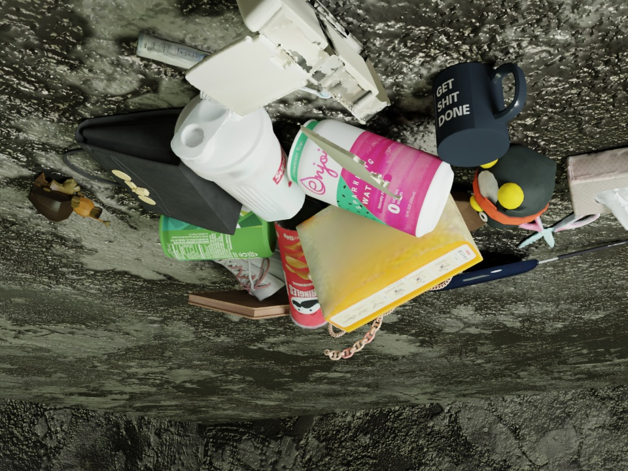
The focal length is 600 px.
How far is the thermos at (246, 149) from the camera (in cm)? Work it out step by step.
Edges: (180, 113), (305, 197)
Physical span across the view ≈ 16.6 cm
Apparent span = √((305 − 180)² + (197 − 113)²) = 151 px
Distance = focal length × physical span / apparent span = 600 × 16.6 / 151 = 66.0 cm
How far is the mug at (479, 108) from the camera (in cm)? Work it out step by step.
Edges: (479, 62), (479, 166)
Physical span across the view ≈ 10.2 cm
Apparent span = 166 − 62 = 104 px
Distance = focal length × physical span / apparent span = 600 × 10.2 / 104 = 58.8 cm
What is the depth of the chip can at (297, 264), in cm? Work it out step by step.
Edges: (307, 196), (306, 328)
Physical span across the view ≈ 19.7 cm
Apparent span = √((307 − 306)² + (328 − 196)²) = 132 px
Distance = focal length × physical span / apparent span = 600 × 19.7 / 132 = 89.5 cm
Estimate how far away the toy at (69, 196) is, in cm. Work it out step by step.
Edges: (28, 196), (102, 209)
Physical span across the view ≈ 9.7 cm
Apparent span = √((102 − 28)² + (209 − 196)²) = 75 px
Distance = focal length × physical span / apparent span = 600 × 9.7 / 75 = 77.6 cm
